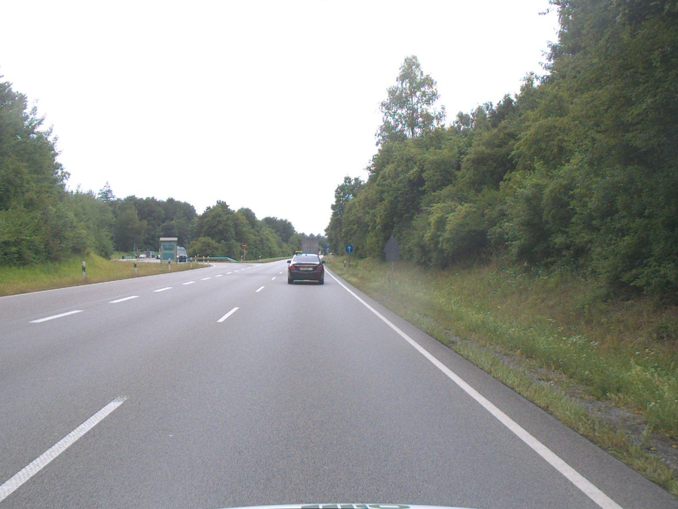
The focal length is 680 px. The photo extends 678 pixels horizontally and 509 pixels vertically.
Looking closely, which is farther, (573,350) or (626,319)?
(626,319)

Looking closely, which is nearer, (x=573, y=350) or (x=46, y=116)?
(x=573, y=350)

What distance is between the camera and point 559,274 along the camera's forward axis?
740 inches

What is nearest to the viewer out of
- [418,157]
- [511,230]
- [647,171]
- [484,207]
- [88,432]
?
[88,432]

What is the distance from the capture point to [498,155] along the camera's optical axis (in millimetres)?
31707

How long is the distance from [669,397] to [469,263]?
76.6ft

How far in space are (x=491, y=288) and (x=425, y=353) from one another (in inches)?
496

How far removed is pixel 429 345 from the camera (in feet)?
38.9

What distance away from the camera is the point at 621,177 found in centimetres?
1522

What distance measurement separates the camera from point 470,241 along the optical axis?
1166 inches

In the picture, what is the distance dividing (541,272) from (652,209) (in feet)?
23.1

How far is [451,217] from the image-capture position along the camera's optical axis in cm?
3105

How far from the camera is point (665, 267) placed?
1296cm

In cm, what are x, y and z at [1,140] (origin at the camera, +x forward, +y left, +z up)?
(4065, 2037, 655)

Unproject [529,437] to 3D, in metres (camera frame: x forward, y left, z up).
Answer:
(5.84, -1.61, -1.47)

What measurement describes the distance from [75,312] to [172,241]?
62299 mm

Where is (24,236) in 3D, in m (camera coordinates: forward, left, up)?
(36.91, 17.18, 0.94)

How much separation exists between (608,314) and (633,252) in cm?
148

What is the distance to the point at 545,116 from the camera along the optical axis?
23.9m

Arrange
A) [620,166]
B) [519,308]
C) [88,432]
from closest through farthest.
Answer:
1. [88,432]
2. [620,166]
3. [519,308]

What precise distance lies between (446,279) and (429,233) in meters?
4.80

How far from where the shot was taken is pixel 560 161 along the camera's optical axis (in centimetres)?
2243

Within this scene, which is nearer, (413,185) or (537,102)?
(537,102)
